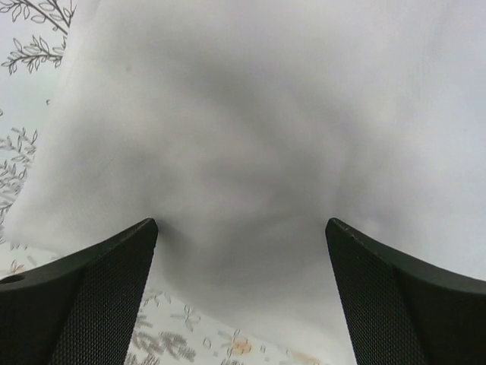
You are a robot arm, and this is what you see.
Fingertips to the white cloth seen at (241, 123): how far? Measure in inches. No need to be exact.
2
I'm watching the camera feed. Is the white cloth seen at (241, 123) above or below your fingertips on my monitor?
above
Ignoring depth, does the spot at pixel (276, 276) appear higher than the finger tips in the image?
no
